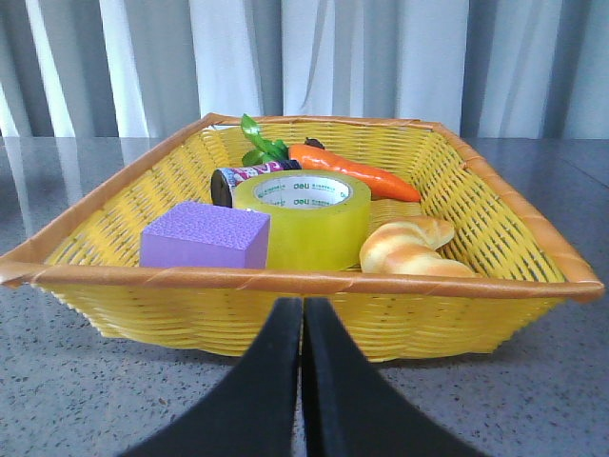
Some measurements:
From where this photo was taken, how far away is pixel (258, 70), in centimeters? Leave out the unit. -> 71.8
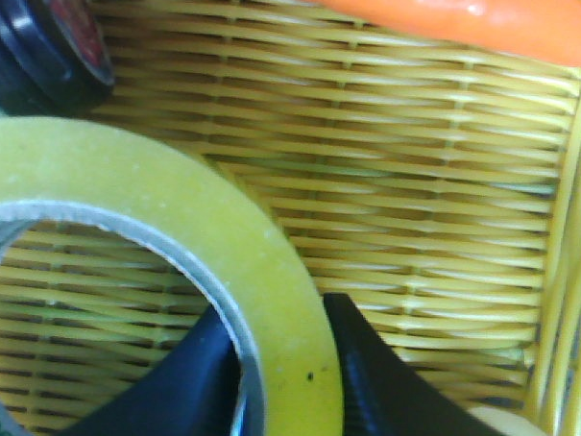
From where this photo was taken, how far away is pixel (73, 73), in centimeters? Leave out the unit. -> 10.2
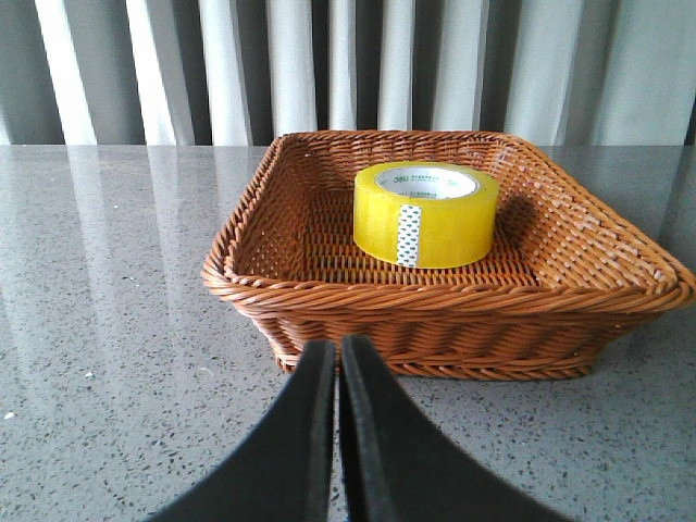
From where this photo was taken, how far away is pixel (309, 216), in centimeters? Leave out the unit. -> 48.6
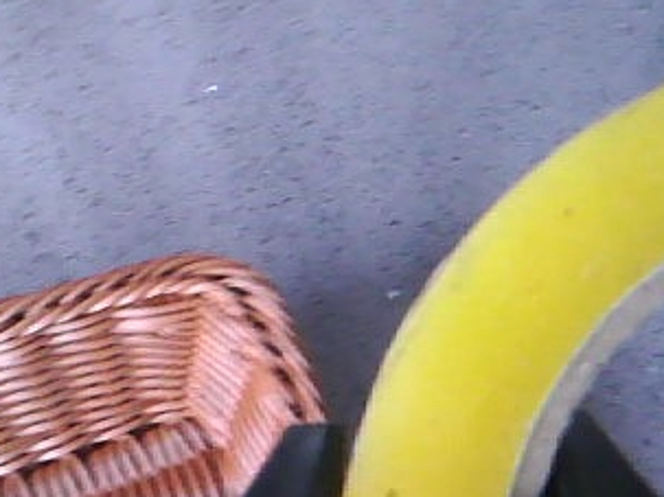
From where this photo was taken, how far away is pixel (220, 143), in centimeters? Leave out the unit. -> 49.0
